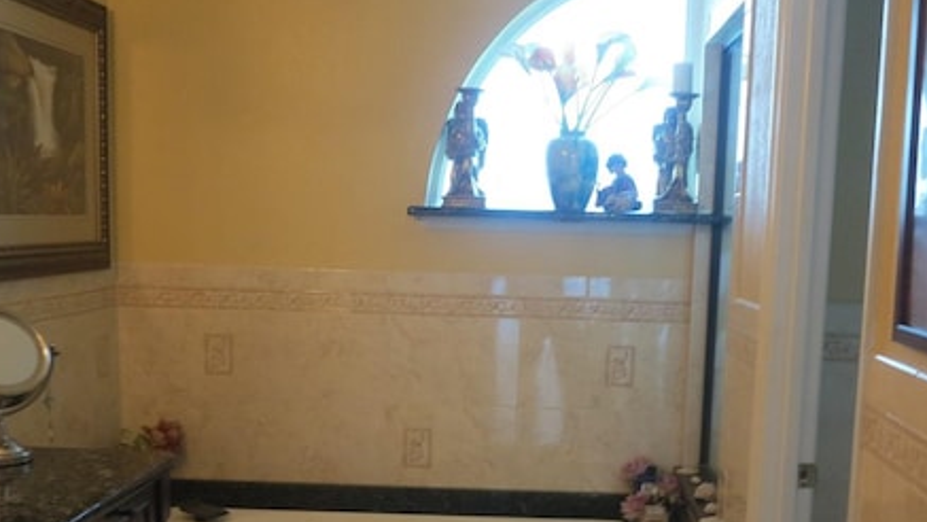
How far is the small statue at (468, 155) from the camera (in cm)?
338.3
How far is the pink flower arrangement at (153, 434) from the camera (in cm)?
351.6
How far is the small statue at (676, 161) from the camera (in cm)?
336.3
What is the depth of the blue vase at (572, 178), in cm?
336.9
